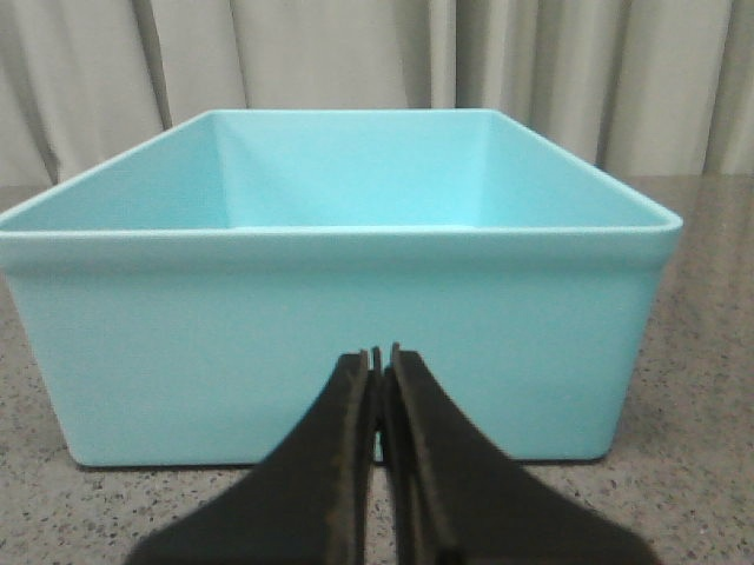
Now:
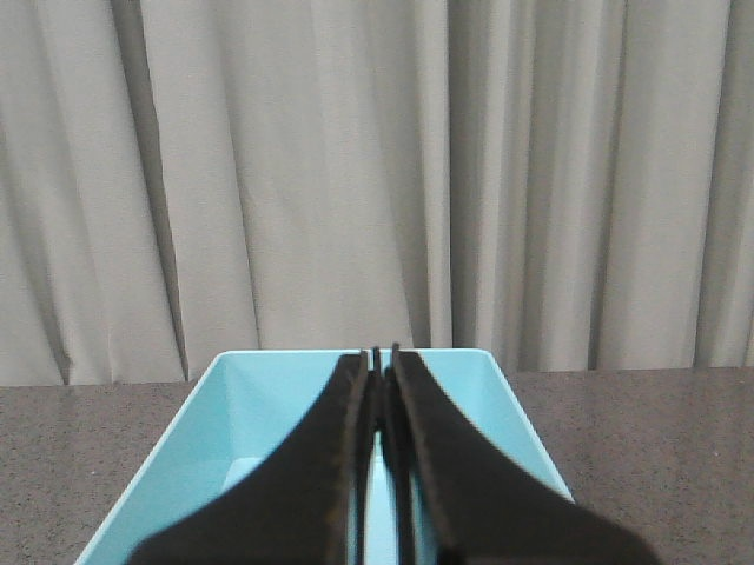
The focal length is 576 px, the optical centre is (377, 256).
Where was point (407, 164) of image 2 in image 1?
out of view
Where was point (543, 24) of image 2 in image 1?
out of view
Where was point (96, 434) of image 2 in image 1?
hidden
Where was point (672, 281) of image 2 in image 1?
[690, 80]
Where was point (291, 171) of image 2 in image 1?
out of view
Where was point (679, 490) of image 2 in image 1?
[685, 251]
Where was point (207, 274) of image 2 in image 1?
[194, 61]
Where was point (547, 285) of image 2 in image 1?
[557, 85]
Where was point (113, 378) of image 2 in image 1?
hidden
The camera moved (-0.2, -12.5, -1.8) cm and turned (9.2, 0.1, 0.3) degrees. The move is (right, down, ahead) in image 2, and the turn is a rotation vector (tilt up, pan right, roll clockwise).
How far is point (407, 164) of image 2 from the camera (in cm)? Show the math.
In image 1: out of view, so can't triangulate
Depth ≈ 66.4 cm
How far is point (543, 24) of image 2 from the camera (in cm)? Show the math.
In image 1: out of view, so can't triangulate
Depth ≈ 64.2 cm
